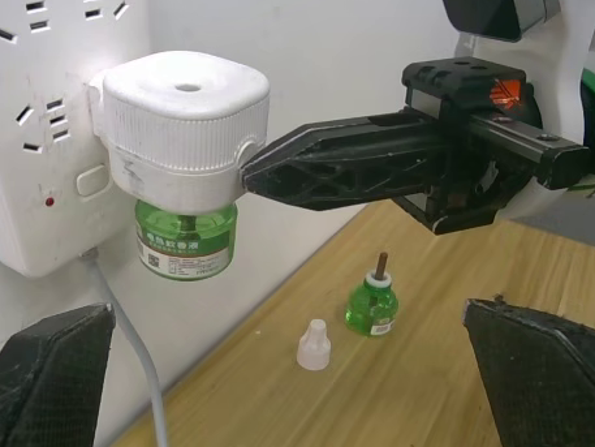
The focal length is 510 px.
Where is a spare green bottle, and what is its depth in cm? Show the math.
Location: (371, 302)
Edges: (356, 287), (398, 301)
Apparent size = sqrt((398 - 356)^2 + (301 - 287)^2) = 44 px
True size ≈ 3.8 cm
Depth = focal length * true size / apparent size = 510 * 3.8 / 44 = 44.0 cm
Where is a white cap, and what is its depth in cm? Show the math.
Location: (315, 347)
Edges: (313, 319), (313, 370)
Apparent size = 370 - 319 = 51 px
True size ≈ 4.2 cm
Depth = focal length * true size / apparent size = 510 * 4.2 / 51 = 42.0 cm
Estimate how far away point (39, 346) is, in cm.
7.5
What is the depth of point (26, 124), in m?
0.197
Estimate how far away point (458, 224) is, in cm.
20.8
